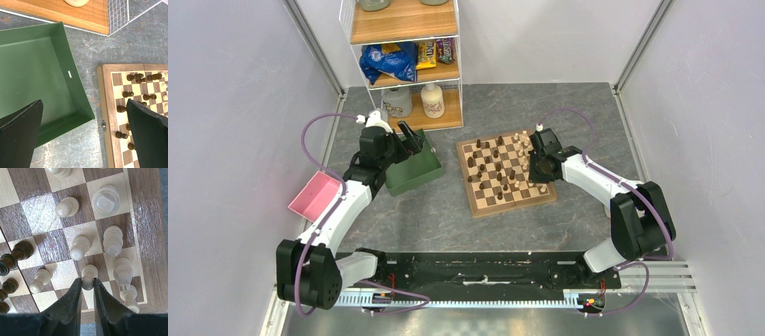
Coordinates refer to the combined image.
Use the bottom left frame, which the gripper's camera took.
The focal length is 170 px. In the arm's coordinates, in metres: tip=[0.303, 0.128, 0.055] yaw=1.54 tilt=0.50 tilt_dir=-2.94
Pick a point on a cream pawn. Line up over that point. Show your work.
Cream pawn: at (89, 271)
Where the gripper would land: (89, 276)
Gap right in the image ≈ 0.000 m
Gap up in the image ≈ 0.005 m
Image right, in the arm's axes = (cos(yaw), sin(yaw)) = (cos(1.54), sin(1.54)) = (0.031, 1.000)
Image up, in the arm's axes = (-sin(yaw), cos(yaw)) = (-1.000, 0.031)
Move = gap right × image right + gap up × image up = 0.000 × (0.031, 1.000) + 0.005 × (-1.000, 0.031) = (-0.005, 0.000) m
Goal = tip + move = (0.303, 0.128) + (-0.005, 0.000) = (0.298, 0.128) m
Distance to move = √((-0.005)² + 0.000²) = 0.005 m
Lined up already (within 0.02 m)? 0.005 < 0.02, so yes
